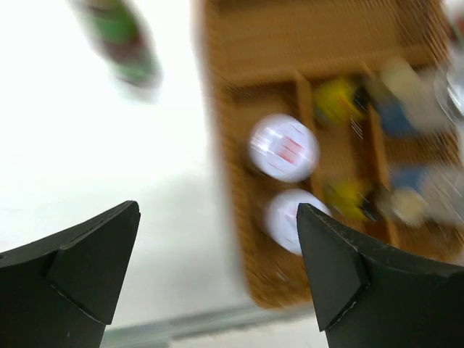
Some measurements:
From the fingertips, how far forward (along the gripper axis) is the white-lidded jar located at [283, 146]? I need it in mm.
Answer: ~120 millimeters
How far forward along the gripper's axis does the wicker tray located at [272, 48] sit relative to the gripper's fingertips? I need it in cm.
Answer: ~28 centimeters
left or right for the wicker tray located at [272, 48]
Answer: right
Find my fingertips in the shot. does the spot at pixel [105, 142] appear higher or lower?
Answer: higher
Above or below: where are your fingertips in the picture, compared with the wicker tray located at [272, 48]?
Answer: below
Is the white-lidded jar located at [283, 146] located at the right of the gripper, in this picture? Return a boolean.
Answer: true
